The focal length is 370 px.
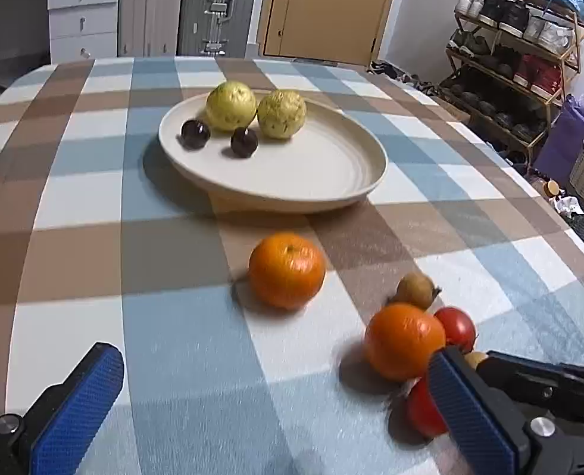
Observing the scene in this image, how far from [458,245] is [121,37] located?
2.131m

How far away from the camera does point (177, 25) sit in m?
1.799

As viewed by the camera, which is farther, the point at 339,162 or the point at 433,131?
the point at 433,131

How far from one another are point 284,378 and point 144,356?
79 mm

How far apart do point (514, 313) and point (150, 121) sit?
1.397 ft

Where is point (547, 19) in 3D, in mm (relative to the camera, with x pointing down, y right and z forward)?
(-1101, 1317, 1265)

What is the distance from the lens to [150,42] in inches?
70.90

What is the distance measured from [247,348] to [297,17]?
3.120 metres

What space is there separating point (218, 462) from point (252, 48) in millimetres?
3086

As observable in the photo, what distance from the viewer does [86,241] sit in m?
0.237

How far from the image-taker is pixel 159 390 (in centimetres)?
17.2

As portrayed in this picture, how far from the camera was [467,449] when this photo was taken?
0.250ft

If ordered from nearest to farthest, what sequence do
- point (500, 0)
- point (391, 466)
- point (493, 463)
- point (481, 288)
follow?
point (493, 463)
point (391, 466)
point (481, 288)
point (500, 0)

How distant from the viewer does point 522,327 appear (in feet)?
0.846

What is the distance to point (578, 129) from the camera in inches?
47.25

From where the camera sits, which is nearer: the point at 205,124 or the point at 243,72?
the point at 205,124

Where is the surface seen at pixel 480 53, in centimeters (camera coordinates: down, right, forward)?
(-106.6, 111.1, 173.3)

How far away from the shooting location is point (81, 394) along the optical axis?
75mm

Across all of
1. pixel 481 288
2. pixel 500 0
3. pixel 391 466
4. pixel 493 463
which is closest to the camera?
pixel 493 463

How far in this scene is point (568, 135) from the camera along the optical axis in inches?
50.04

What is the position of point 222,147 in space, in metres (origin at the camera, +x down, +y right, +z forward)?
(-0.092, -0.070, 0.359)

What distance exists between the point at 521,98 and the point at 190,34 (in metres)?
1.953

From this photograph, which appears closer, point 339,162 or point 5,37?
point 339,162
